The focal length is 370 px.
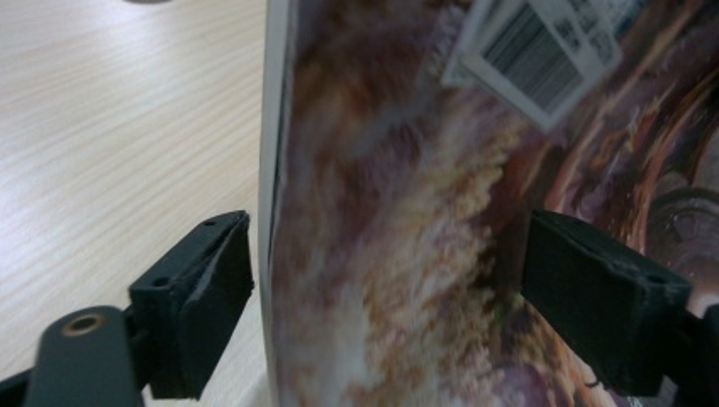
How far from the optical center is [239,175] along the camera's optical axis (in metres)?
0.187

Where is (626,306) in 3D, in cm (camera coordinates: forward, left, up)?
(6.2, -4.5, -1.7)

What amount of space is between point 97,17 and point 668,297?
0.392 meters

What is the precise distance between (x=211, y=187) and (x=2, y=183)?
0.092 meters

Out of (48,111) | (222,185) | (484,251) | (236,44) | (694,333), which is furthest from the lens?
(236,44)

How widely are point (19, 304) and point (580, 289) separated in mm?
176

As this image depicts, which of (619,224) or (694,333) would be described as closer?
(694,333)

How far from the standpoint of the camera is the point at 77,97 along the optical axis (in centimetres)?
22.0

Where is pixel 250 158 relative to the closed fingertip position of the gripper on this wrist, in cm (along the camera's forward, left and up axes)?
(8.4, 6.8, 3.2)

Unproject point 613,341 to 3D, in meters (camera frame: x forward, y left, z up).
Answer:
(0.065, -0.045, -0.025)

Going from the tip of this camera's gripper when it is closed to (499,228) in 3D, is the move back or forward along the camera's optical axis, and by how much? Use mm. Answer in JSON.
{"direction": "back", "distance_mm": 21}

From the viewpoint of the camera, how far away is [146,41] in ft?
0.909

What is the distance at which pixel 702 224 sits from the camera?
127 millimetres

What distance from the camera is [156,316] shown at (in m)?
0.063

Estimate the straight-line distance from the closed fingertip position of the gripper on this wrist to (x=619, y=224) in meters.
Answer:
0.072

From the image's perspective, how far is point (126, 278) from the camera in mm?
142

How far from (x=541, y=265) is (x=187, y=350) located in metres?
0.076

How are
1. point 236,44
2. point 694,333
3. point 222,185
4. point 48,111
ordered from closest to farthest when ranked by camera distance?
point 694,333, point 222,185, point 48,111, point 236,44

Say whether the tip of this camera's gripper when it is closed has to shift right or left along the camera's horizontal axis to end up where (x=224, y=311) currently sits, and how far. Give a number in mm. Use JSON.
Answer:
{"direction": "left", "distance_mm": 40}

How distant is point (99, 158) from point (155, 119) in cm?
3.9

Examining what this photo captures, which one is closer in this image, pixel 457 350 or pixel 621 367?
pixel 621 367

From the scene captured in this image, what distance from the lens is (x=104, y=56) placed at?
0.256 meters

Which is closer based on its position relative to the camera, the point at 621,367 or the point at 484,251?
the point at 621,367

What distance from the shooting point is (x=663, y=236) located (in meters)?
0.123

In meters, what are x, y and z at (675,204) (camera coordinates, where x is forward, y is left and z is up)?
(0.127, -0.110, 0.000)

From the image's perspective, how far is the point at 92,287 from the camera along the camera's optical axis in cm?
13.8
